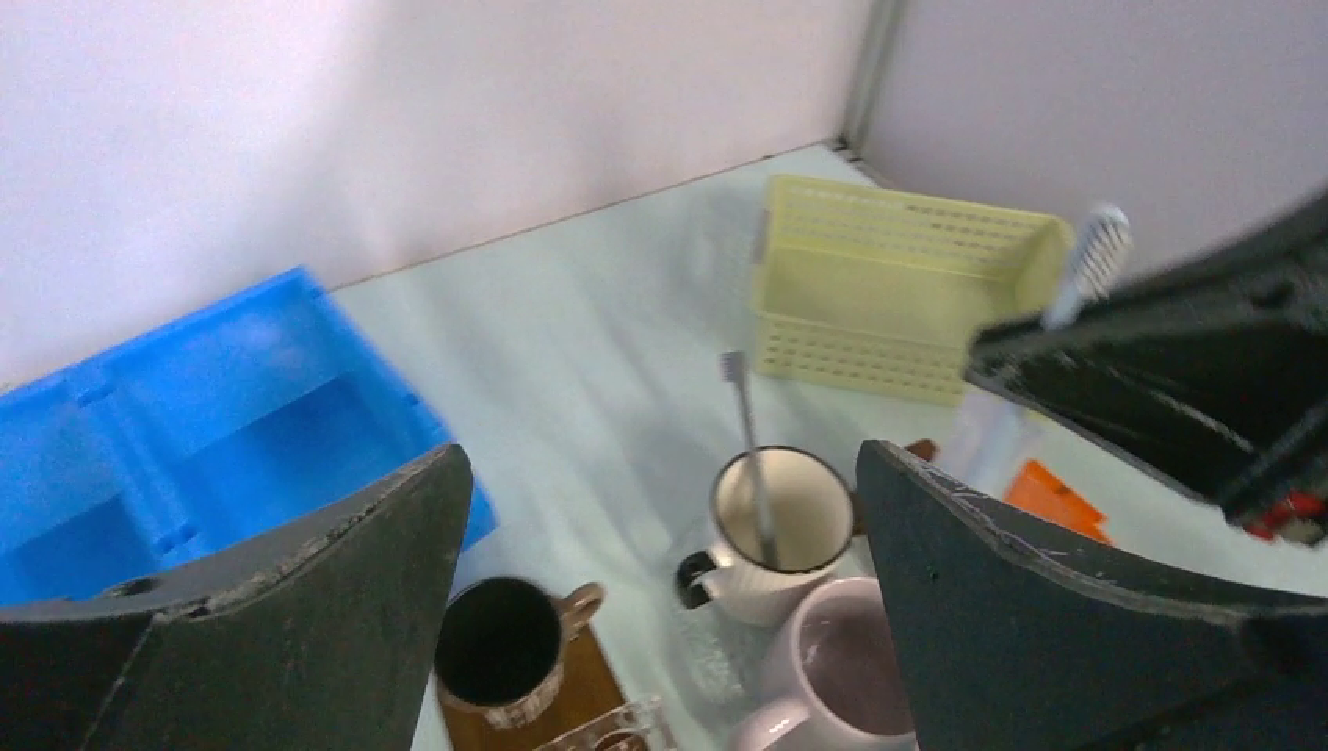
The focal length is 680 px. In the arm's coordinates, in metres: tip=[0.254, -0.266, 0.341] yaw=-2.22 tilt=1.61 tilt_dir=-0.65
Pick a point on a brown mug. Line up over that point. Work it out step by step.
Brown mug: pixel (506, 642)
Going straight down, the gripper lands: below the image
Error right in the image ~ -0.073 m
Error up in the image ~ 0.058 m
Image right, in the arm's axes = (cos(yaw), sin(yaw)) = (cos(-2.22), sin(-2.22)) = (-0.605, -0.797)
Image up, in the arm's axes = (-sin(yaw), cos(yaw)) = (0.797, -0.605)
Move = error right * image right + error up * image up = -0.073 * (-0.605, -0.797) + 0.058 * (0.797, -0.605) = (0.090, 0.023) m
Target = tip + move = (0.254, -0.266) + (0.090, 0.023) = (0.344, -0.243) m
Length of the move = sqrt(0.090**2 + 0.023**2) = 0.093 m
Lined up already (within 0.02 m)? 0.093 >= 0.02, so no
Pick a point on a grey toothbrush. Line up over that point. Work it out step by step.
Grey toothbrush: pixel (750, 446)
Going straight down, the gripper lands: below the image
Error right in the image ~ 0.069 m
Error up in the image ~ 0.172 m
Image right, in the arm's axes = (cos(yaw), sin(yaw)) = (cos(-2.22), sin(-2.22)) = (-0.605, -0.797)
Image up, in the arm's axes = (-sin(yaw), cos(yaw)) = (0.797, -0.605)
Move = error right * image right + error up * image up = 0.069 * (-0.605, -0.797) + 0.172 * (0.797, -0.605) = (0.095, -0.159) m
Target = tip + move = (0.254, -0.266) + (0.095, -0.159) = (0.349, -0.425) m
Length of the move = sqrt(0.095**2 + (-0.159)**2) = 0.185 m
Lined up already (within 0.02 m)? 0.185 >= 0.02, so no
